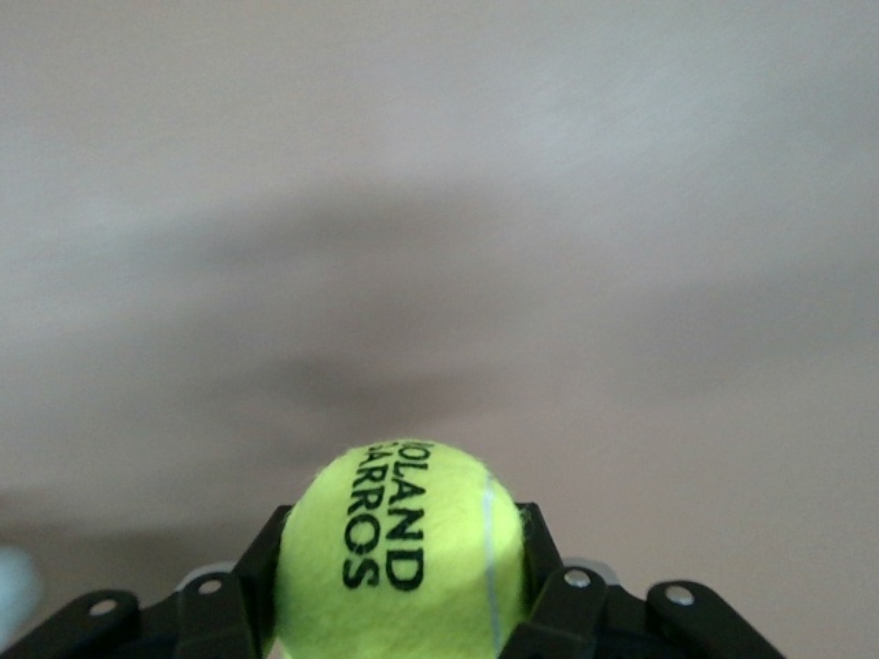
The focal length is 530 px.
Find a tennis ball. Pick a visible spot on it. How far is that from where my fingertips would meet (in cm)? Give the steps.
Where the fingertips would meet: pixel (407, 525), depth: about 16.4 cm
Tennis ball: pixel (401, 562), depth: about 11.0 cm
Forward = object depth - fingertip depth = 11.0 - 16.4 = -5.4 cm
Right of the fingertips: about 0.2 cm
Down from the fingertips: about -1.2 cm
Straight-line distance = sqrt(forward^2 + right^2 + down^2) = sqrt((-5.4)^2 + 0.2^2 + (-1.2)^2) = 5.5 cm
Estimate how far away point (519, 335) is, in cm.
29.4
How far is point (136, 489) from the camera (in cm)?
33.4
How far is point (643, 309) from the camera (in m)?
0.286
